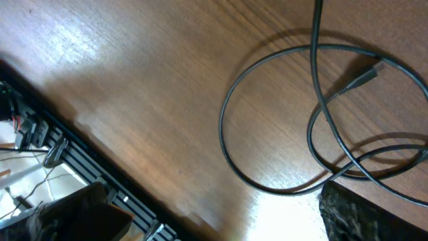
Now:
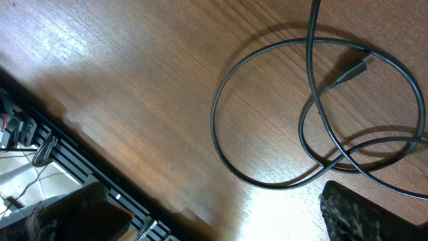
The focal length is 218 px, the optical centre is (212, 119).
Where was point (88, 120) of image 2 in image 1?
[98, 123]
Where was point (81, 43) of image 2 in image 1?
[93, 48]
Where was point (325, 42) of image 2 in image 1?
[334, 48]
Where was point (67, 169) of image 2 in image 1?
[76, 170]
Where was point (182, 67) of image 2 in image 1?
[191, 72]
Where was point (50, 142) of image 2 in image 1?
[61, 144]
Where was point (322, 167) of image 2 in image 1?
[330, 173]
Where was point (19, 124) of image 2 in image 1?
[31, 126]
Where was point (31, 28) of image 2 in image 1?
[46, 33]
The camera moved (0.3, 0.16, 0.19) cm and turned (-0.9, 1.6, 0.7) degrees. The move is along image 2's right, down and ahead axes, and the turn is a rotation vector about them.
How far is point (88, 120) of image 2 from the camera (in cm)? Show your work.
Same point in image 1: (98, 123)
Lens distortion: small
Corrected for the turn = (98, 123) rotated by (0.9, -1.6, -0.7) degrees = (90, 121)
Disparity in x = 90 - 88 = 2 px, too small to triangulate
Estimated depth ≈ 37.8 cm
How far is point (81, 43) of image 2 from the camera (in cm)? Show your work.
Same point in image 1: (93, 48)
Lens distortion: small
Corrected for the turn = (93, 48) rotated by (0.9, -1.6, -0.7) degrees = (83, 45)
Disparity in x = 83 - 81 = 2 px, too small to triangulate
Estimated depth ≈ 33.8 cm
